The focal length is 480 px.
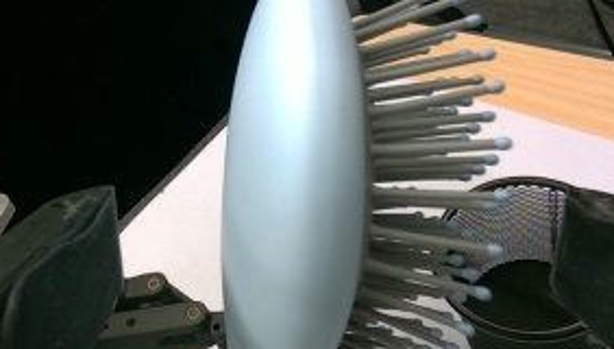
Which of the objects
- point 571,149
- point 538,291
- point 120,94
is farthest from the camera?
point 120,94

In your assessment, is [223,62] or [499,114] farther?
[223,62]

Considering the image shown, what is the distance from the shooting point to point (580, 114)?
409 millimetres

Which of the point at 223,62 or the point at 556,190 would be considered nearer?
the point at 556,190

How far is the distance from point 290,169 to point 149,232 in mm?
456

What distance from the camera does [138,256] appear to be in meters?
0.48

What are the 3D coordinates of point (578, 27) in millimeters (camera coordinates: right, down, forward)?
(737, -400, 1301)

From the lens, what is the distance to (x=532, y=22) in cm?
137.9

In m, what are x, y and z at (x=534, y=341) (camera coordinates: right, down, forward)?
(0.103, 0.076, 0.217)

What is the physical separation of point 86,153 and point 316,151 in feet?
3.89

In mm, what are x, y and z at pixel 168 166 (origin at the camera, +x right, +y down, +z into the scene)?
(-397, -22, 1347)

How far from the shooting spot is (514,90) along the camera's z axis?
1.483 ft

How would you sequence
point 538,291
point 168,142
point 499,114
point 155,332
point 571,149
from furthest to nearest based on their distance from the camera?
point 168,142 > point 499,114 > point 571,149 > point 538,291 > point 155,332

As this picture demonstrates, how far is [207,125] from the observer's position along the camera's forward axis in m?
1.42

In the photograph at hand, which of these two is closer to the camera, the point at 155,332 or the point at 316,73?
the point at 316,73

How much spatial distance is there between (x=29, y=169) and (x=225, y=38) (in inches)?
25.19

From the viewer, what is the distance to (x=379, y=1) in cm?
157.8

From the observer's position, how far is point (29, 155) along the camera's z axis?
1.02 m

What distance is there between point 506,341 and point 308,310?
0.650 feet

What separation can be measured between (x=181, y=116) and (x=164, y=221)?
88.3 centimetres

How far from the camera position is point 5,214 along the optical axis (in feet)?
0.46

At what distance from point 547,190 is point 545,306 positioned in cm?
9.1

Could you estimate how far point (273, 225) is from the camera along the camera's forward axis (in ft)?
0.25
